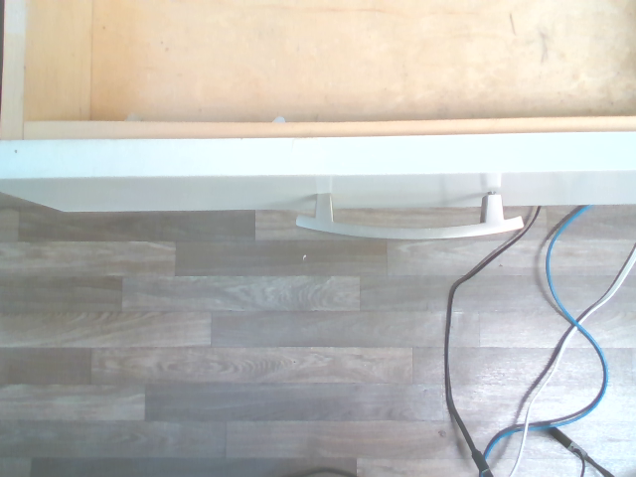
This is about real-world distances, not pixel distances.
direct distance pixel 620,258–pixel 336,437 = 0.612 meters
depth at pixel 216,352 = 1.113 meters
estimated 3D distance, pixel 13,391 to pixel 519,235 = 0.975 meters
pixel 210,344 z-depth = 1.115 meters
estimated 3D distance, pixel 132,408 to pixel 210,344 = 0.182 meters
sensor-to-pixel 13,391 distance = 1.119 meters
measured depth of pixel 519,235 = 1.118 meters
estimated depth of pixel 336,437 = 1.096 meters
